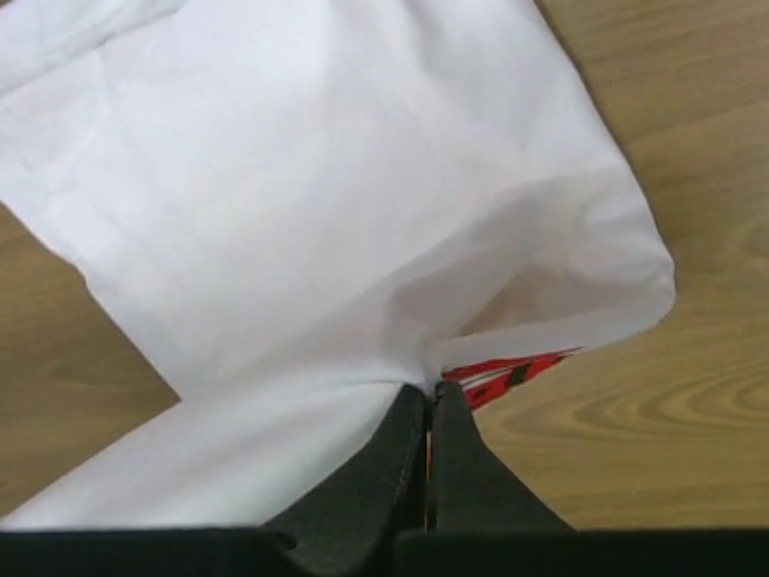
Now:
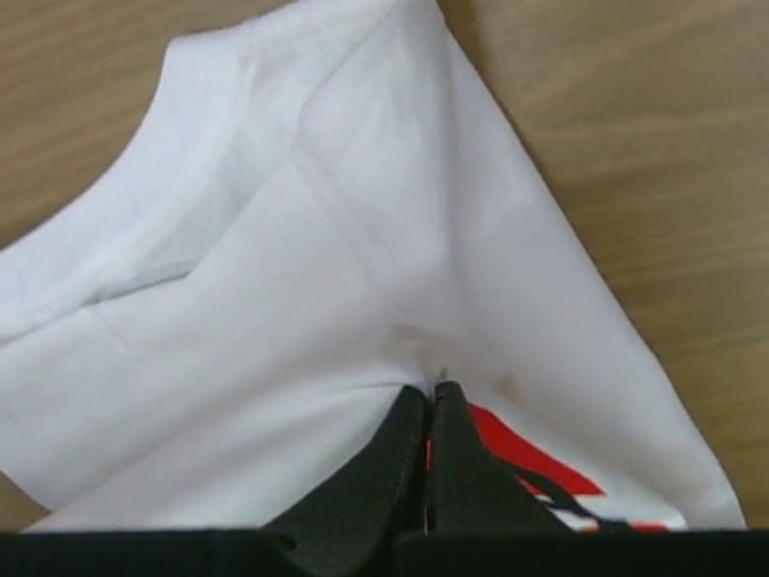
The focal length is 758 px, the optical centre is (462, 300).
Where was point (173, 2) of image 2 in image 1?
out of view
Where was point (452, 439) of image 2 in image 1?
on the gripper
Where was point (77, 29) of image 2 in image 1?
out of view
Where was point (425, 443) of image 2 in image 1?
on the gripper
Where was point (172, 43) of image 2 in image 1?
out of view
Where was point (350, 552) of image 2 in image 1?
on the gripper
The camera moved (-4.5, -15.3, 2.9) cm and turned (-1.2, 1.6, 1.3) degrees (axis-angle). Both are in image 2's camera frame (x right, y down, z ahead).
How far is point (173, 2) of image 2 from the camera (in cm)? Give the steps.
In image 1: out of view, so can't triangulate
Depth ≈ 24.3 cm
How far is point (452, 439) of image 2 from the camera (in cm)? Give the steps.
In image 1: it moves with the camera, so can't triangulate
Depth ≈ 11.2 cm
